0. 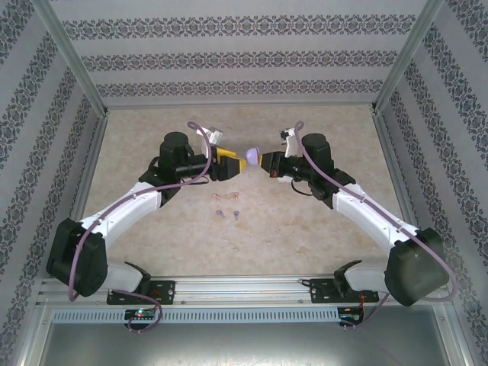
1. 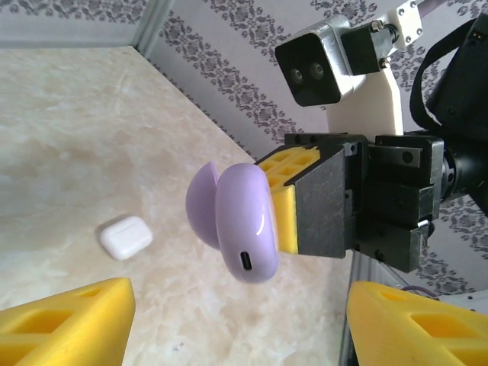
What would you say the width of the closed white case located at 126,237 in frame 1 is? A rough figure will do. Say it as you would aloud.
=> six centimetres
